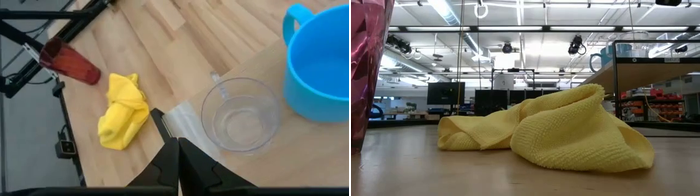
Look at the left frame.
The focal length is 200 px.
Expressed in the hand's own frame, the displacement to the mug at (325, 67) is 7.0 in right, 0.9 in up and 5.2 in forward.
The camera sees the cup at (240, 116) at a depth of 10.4 in.
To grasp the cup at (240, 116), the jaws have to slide right.
